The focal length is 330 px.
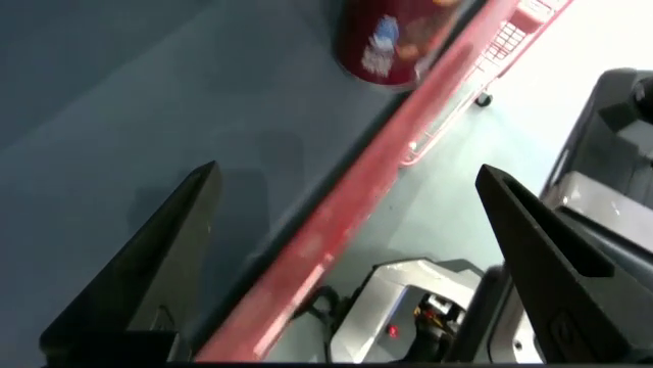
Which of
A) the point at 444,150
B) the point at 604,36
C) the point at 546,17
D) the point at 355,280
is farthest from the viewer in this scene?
the point at 604,36

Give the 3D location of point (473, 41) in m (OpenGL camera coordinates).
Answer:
(0.113, 0.113, -0.250)

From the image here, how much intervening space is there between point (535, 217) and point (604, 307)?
33mm

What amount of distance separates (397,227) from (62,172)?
1123mm

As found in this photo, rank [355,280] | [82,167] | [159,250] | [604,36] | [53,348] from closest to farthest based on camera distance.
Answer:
[53,348], [159,250], [82,167], [355,280], [604,36]

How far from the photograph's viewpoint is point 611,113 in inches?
16.72

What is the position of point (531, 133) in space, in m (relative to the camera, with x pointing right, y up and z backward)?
(0.917, 0.256, -1.476)

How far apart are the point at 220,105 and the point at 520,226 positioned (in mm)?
167

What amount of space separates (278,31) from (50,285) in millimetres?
191

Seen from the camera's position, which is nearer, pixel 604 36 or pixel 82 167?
pixel 82 167

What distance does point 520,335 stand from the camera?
32.3 centimetres

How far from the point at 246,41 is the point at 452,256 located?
1.19 metres

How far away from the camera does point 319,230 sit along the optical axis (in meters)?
0.18

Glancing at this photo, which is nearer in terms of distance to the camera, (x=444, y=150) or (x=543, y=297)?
(x=543, y=297)

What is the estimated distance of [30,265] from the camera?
0.510 ft

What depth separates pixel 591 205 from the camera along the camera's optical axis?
366 mm

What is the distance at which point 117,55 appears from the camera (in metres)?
0.20

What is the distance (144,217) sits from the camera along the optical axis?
17.0cm

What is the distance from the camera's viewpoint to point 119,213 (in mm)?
168

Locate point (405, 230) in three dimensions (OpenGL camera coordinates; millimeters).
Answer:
(293, -144, -1216)

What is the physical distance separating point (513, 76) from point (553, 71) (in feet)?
0.82

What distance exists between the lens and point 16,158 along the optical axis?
17.3cm

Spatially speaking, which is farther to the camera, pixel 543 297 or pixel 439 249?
pixel 439 249
